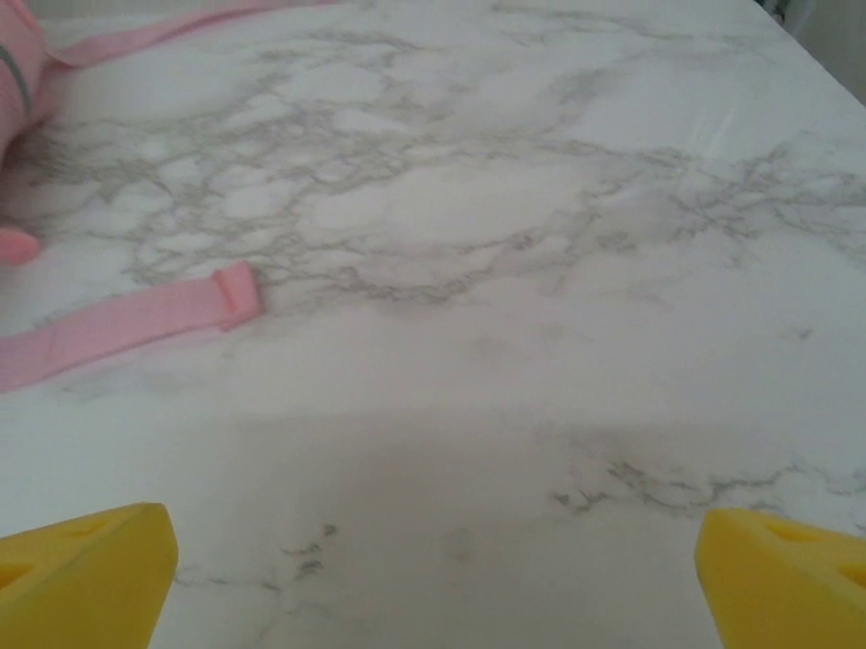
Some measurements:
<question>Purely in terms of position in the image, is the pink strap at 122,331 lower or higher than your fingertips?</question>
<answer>Higher.</answer>
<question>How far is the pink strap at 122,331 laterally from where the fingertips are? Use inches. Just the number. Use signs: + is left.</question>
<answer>4.4</answer>
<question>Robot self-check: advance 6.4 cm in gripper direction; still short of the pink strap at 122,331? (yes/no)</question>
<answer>Yes.</answer>
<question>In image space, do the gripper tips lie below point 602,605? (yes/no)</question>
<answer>No.</answer>
